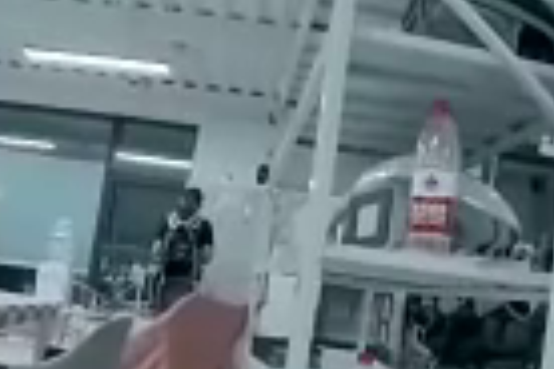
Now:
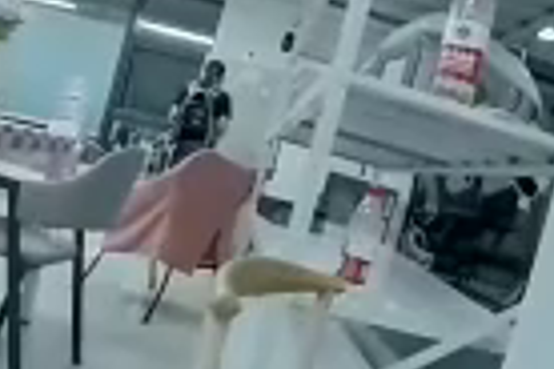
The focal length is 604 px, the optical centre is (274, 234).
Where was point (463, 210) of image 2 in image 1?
[461, 318]
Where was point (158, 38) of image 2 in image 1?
[137, 168]
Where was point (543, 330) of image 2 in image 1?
out of view
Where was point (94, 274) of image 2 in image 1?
out of view
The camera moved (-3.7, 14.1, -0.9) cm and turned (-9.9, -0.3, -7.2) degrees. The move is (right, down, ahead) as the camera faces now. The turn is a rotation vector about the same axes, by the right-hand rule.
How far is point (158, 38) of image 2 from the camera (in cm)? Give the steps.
In image 1: (137, 168)
Lens distortion: too large to triangulate
Depth ≈ 485.8 cm
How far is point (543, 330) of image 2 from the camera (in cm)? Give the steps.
In image 1: out of view, so can't triangulate
Depth ≈ 104.3 cm
